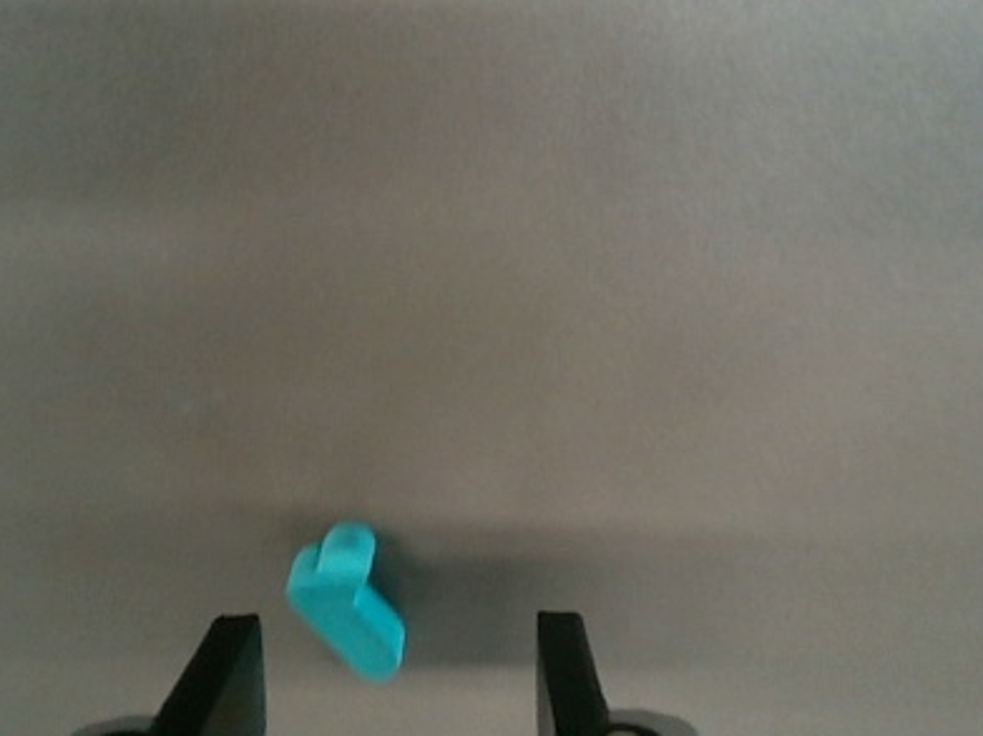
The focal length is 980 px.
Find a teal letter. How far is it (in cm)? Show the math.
Position in the image: (345, 604)
Endpoints: (322, 537), (369, 678)
Apparent size = sqrt((369 - 322)**2 + (678 - 537)**2) = 149 px
Real size ~ 2.7 cm
Depth = focal length * real size / apparent size = 980 * 2.7 / 149 = 17.8 cm
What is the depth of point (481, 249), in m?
0.153
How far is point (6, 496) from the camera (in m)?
0.166
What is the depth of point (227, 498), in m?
0.167
